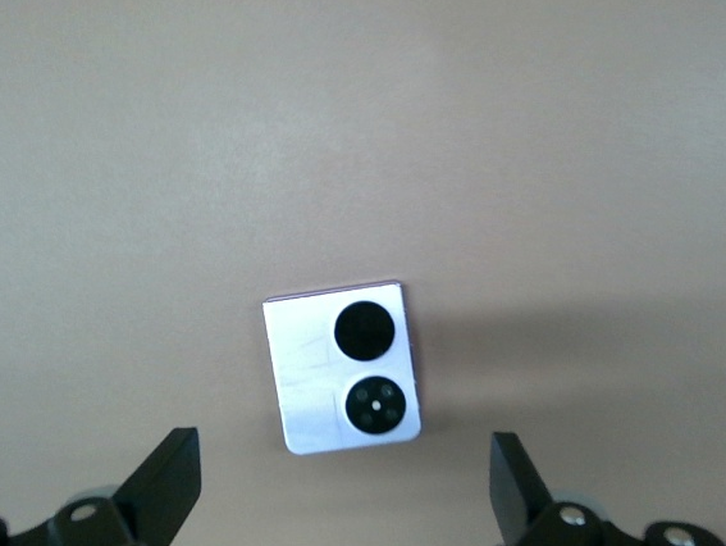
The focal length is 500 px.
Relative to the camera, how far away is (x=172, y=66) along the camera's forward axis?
27.3 centimetres

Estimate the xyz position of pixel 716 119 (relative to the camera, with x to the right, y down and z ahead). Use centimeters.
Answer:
(19.2, -8.3, 25.8)

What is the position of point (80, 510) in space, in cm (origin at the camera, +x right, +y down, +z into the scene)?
(-6.1, 5.1, 10.9)

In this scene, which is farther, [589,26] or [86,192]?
[86,192]

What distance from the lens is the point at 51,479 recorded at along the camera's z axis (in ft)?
0.949

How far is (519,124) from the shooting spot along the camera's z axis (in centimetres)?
26.4

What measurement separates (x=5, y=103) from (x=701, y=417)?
424 mm

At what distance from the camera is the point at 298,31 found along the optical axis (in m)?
0.268

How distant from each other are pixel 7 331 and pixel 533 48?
1.091ft

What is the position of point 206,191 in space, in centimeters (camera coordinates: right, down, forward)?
(-8.6, -4.5, 27.6)

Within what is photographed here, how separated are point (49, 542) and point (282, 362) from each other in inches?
6.24

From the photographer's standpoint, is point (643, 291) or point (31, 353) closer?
point (643, 291)

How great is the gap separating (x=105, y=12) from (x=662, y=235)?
1.081ft

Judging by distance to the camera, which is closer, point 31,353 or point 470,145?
point 470,145

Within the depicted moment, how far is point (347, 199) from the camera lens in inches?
10.69

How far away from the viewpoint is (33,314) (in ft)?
0.935

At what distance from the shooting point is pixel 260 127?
0.272 m

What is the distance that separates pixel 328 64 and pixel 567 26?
0.131 m

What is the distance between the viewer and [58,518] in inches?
4.21

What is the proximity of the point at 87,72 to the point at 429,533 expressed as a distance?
32.0 centimetres

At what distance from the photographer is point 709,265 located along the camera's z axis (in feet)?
0.860
